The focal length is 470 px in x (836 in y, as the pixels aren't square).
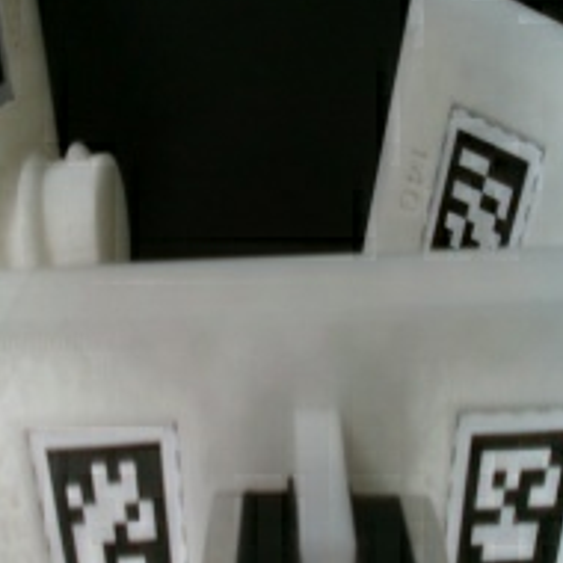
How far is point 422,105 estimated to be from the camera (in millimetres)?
121

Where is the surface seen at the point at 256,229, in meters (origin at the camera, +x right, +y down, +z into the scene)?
(-0.008, -0.009, 0.141)

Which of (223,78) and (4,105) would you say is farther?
(223,78)

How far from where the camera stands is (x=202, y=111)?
0.439 ft

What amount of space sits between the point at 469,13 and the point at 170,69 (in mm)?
80

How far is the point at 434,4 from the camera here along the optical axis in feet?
0.384

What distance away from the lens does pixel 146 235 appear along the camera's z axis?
5.60 inches

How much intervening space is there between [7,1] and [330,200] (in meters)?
0.088

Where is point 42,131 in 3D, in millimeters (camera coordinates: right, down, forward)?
(-64, -23, 127)

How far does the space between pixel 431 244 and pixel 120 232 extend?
3.18 inches

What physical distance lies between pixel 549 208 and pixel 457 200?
0.081ft

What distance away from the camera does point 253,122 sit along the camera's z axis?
0.441ft

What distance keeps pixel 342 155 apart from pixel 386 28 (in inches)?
0.90

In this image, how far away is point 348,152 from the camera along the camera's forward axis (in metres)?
0.135

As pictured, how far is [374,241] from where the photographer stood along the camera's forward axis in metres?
0.130

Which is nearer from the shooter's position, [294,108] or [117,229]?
[117,229]

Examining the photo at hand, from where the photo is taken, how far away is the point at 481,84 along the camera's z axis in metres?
0.119

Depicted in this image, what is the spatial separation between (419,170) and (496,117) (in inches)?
0.81

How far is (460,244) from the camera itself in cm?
12.7

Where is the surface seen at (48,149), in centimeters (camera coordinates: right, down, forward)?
(-6.4, -2.0, 13.0)
